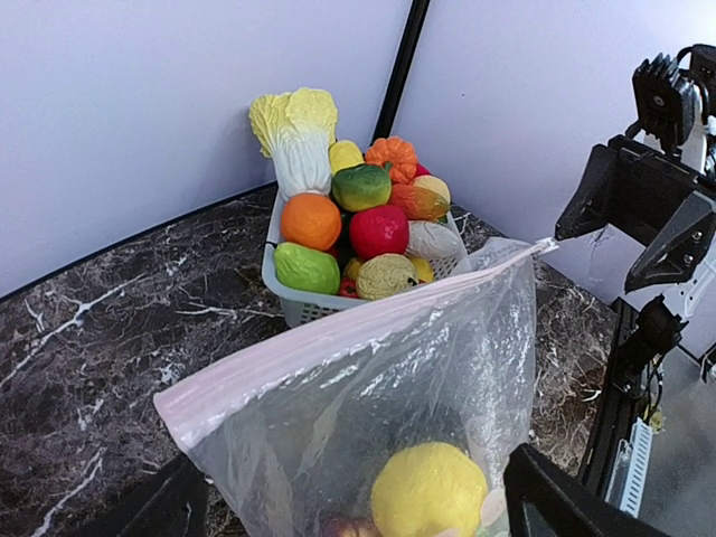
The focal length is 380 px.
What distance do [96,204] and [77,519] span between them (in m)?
0.422

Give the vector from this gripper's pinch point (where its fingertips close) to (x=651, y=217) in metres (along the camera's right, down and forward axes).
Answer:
(0.215, -0.092, 0.122)

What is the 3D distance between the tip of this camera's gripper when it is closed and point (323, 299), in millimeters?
305

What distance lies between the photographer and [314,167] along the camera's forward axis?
0.478 metres

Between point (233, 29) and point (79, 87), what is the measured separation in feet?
0.807

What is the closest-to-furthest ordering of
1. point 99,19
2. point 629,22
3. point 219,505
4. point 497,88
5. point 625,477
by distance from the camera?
point 219,505 → point 99,19 → point 625,477 → point 629,22 → point 497,88

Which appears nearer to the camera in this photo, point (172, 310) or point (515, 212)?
point (172, 310)

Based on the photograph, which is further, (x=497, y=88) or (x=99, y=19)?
(x=497, y=88)

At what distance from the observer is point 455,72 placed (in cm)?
79.6

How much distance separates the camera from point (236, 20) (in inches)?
18.97

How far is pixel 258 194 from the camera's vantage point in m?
0.703

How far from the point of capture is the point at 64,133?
0.380 meters

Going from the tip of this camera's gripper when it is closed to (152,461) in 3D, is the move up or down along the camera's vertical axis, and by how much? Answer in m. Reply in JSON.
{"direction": "down", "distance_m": 0.136}

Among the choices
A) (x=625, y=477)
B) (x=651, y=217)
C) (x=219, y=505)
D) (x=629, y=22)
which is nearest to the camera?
(x=651, y=217)

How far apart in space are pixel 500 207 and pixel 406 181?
1.352ft

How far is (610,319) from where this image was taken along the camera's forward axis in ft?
2.184

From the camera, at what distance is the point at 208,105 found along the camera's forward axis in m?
0.541

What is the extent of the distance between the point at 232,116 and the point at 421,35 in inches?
21.06

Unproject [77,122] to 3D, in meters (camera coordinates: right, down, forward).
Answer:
(-0.352, -0.192, 0.388)

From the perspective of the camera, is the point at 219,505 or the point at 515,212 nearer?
the point at 219,505

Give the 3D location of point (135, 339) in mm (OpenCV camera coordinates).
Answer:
(-258, 85, 413)

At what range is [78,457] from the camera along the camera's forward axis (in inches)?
11.39

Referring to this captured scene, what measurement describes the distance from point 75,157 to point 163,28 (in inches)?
8.28

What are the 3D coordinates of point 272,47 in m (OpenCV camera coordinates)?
(-0.128, -0.374, 0.564)

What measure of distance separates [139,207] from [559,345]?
2.386ft

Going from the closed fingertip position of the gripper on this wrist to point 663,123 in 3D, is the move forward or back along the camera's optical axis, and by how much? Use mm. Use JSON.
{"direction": "forward", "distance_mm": 75}

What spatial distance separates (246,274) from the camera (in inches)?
21.33
